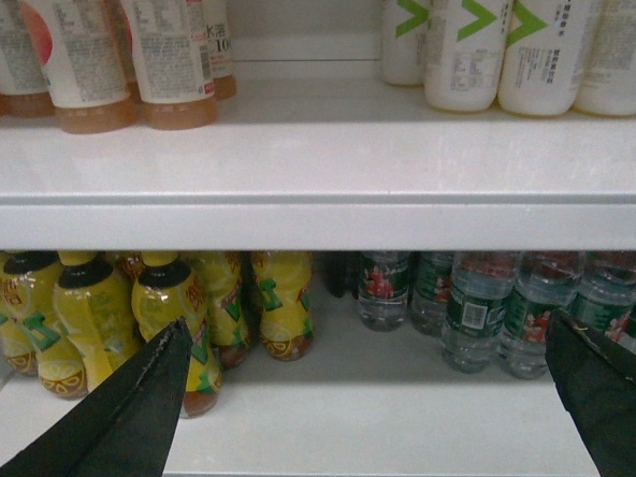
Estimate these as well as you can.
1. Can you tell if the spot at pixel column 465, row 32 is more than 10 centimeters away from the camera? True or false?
true
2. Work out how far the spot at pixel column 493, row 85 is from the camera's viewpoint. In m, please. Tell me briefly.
The depth of the spot at pixel column 493, row 85 is 0.378 meters.
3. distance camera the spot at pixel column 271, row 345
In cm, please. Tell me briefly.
The distance from the camera to the spot at pixel column 271, row 345 is 51.4 centimeters.
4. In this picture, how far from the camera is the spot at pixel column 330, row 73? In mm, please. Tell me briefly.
Along the camera's viewing axis, the spot at pixel column 330, row 73 is 539 millimeters out.
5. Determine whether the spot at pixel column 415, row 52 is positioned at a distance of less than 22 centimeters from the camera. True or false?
false
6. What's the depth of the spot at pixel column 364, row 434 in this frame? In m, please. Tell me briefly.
Looking through the camera, the spot at pixel column 364, row 434 is about 0.448 meters away.
